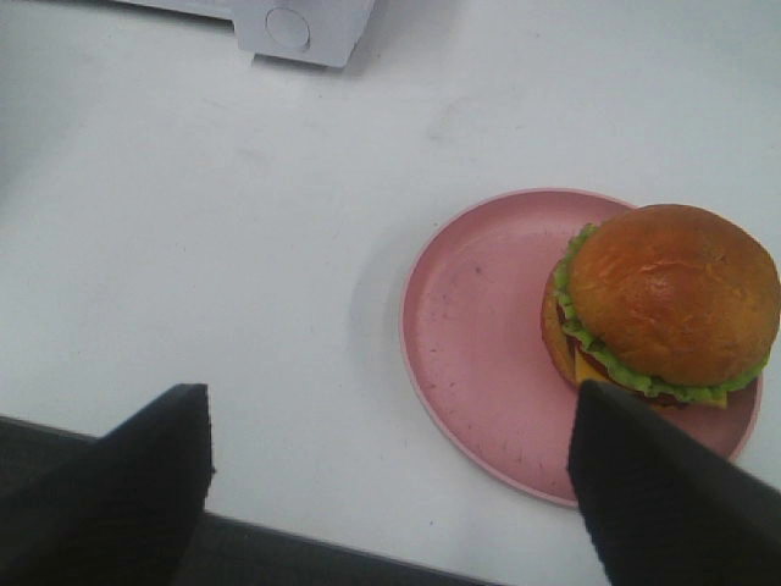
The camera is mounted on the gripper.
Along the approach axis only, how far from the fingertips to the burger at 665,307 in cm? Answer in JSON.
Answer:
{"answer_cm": 15.4}
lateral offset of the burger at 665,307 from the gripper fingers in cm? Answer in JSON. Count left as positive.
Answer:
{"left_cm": -13.0}
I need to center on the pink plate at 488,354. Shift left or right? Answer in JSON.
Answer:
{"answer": "right"}
